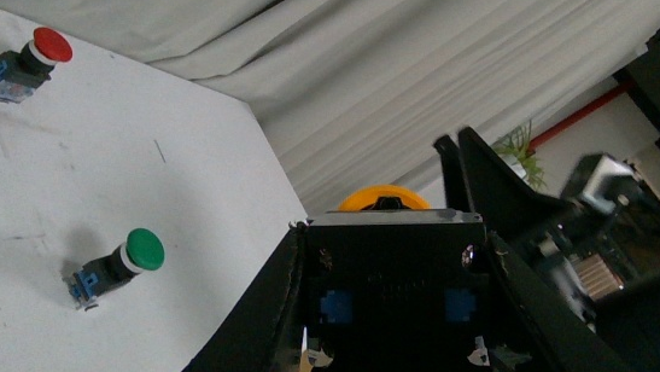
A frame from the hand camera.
**Question:** How wide should I open the fingers to get around the cap at pixel column 145, row 251 (millimetres)?
**Answer:** Roughly 32 millimetres.

**Question:** If you measured straight from the red button at pixel column 51, row 44 to the cap at pixel column 145, row 251 with a ruler, what would you get (millimetres)?
**Answer:** Roughly 211 millimetres.

**Question:** Need depth of the red button from the camera. In millimetres, please.
**Answer:** Roughly 437 millimetres.

